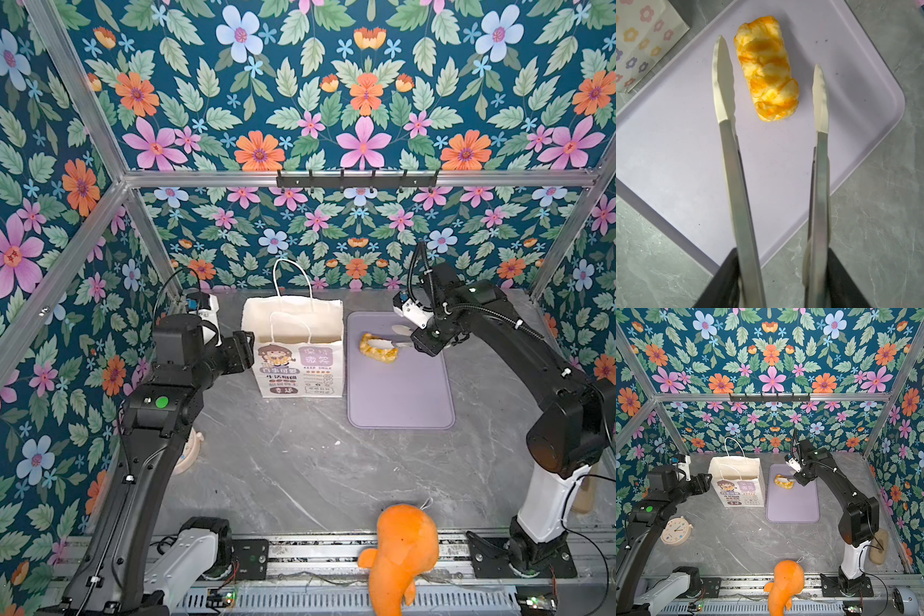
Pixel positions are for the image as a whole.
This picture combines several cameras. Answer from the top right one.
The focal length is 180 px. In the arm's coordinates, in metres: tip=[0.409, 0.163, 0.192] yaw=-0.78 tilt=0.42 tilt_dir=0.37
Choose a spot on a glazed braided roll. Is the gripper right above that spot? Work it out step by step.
Glazed braided roll: pixel (767, 69)
Where the gripper would land: (755, 180)
Error right in the image ≈ 0.011 m
Error up in the image ≈ 0.130 m
Image right, in the arm's axes = (cos(yaw), sin(yaw)) = (cos(-0.78), sin(-0.78)) = (0.711, -0.703)
Image up, in the arm's axes = (-sin(yaw), cos(yaw)) = (0.703, 0.711)
Move = error right × image right + error up × image up = 0.011 × (0.711, -0.703) + 0.130 × (0.703, 0.711) = (0.099, 0.085) m
Goal = tip + move = (0.409, 0.163) + (0.099, 0.085) = (0.508, 0.248) m
Length of the move = √(0.099² + 0.085²) = 0.130 m
Lined up (within 0.02 m)? 0.130 ≥ 0.02, so no
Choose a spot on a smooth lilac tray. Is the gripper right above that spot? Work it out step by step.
Smooth lilac tray: pixel (666, 153)
Where the gripper would land: (755, 180)
Error right in the image ≈ -0.118 m
Error up in the image ≈ 0.038 m
Image right, in the arm's axes = (cos(yaw), sin(yaw)) = (cos(-0.78), sin(-0.78)) = (0.711, -0.703)
Image up, in the arm's axes = (-sin(yaw), cos(yaw)) = (0.703, 0.711)
Move = error right × image right + error up × image up = -0.118 × (0.711, -0.703) + 0.038 × (0.703, 0.711) = (-0.057, 0.110) m
Goal = tip + move = (0.409, 0.163) + (-0.057, 0.110) = (0.352, 0.273) m
Length of the move = √((-0.057)² + 0.110²) = 0.124 m
Lined up (within 0.02 m)? 0.124 ≥ 0.02, so no
